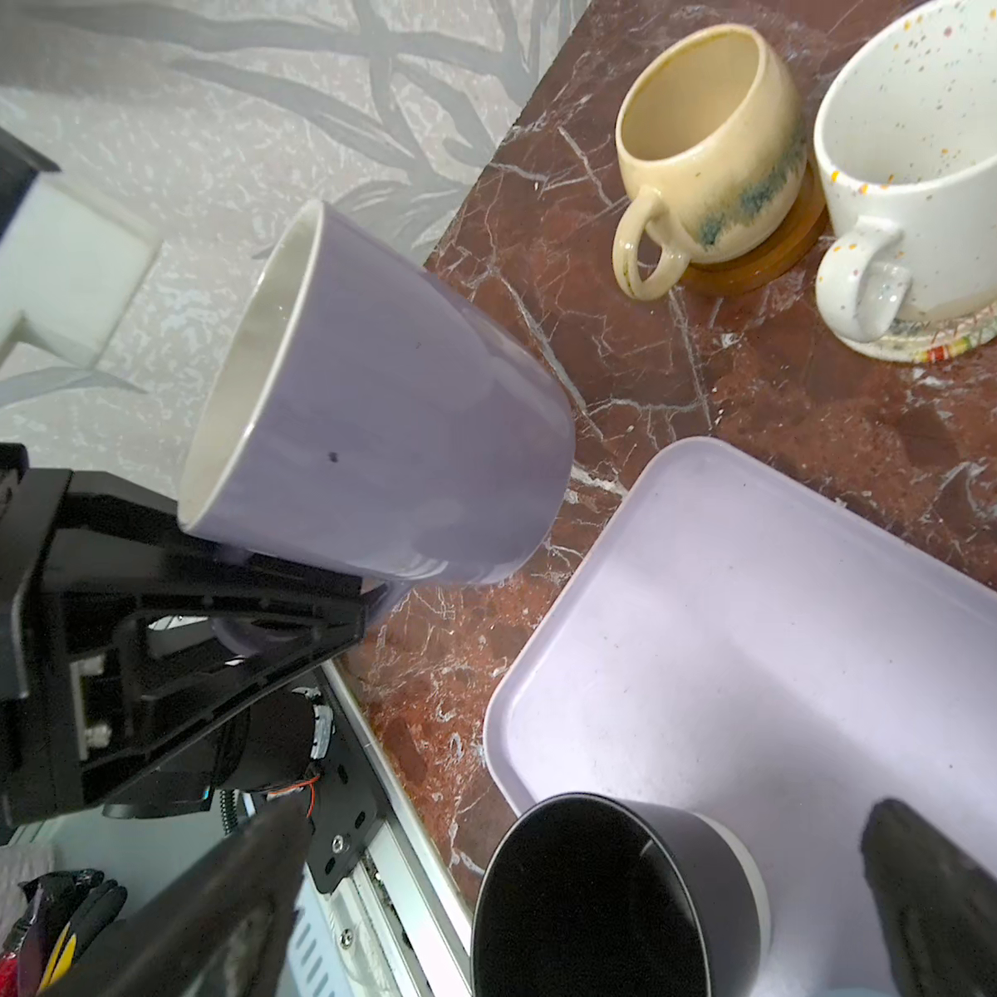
Operator: After a 0.5 metres push forward along its pointing axis, is the end effector still shy of the amber coaster near (x=766, y=254)?
Robot: No
Operator: What's the hand-relative offset to the black cup near (x=594, y=898)?
Robot: Right: 0.010 metres, down: 0.168 metres, forward: 0.085 metres
Operator: To get my fingers lined up with the beige cup near (x=706, y=146), which way and how far do I move sideways?
Robot: Right: 0.070 metres
Operator: Determine how far the end effector tips are from the woven coaster near (x=947, y=341).
Robot: ~0.286 metres
Operator: How far are the gripper fingertips from the lilac cup near (x=386, y=433)?
Robot: ~0.085 metres
Operator: In the eye-in-hand camera, how far vertically is the amber coaster near (x=766, y=254) from the gripper's approach line?
Robot: Up: 0.059 metres
Operator: The beige cup near (x=706, y=146): still ahead of the fingertips after they advance 0.2 metres in the direction they face?
Robot: Yes
Operator: gripper to the amber coaster near (x=766, y=254): go left or go right?
Robot: Right
